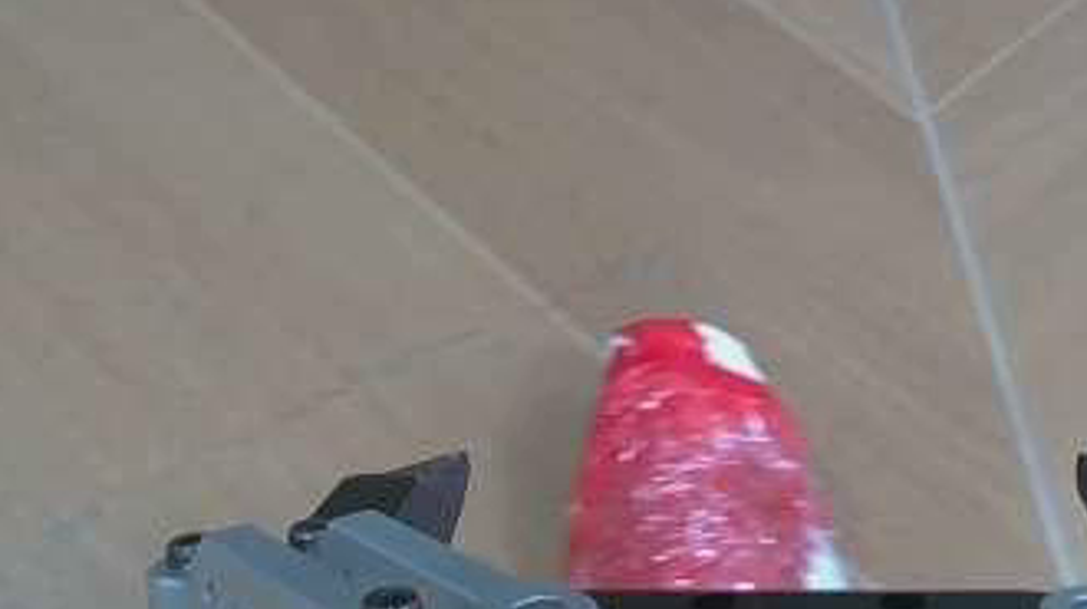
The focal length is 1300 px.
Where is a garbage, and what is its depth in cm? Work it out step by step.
Pixel: (699, 465)
Edges: (581, 454), (808, 454)
Apparent size = 808 − 581 = 227 px
Real size ≈ 4.6 cm
Distance from the camera = focal length × real size / apparent size = 1300 × 4.6 / 227 = 26.3 cm
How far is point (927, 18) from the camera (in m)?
0.461
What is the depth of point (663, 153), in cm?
37.4
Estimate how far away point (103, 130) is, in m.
0.323
